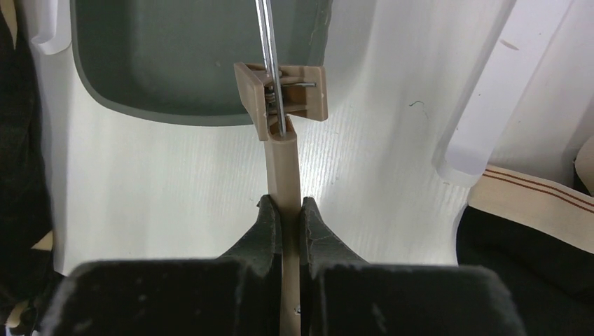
The picture puts the point at column 546, row 194 at a depth of 19.3 cm.
The range from the camera to the point at column 204, row 240 is 33.8 cm.
From the camera's viewpoint, the farther of the point at column 516, row 38 and the point at column 73, row 225 is the point at column 73, row 225.
The point at column 339, row 120 sits 26.7 cm from the camera.
The camera is separated from the point at column 565, row 108 by 20.8 cm.
The distance from the camera to the point at column 376, row 180 comes out to 26.2 cm.
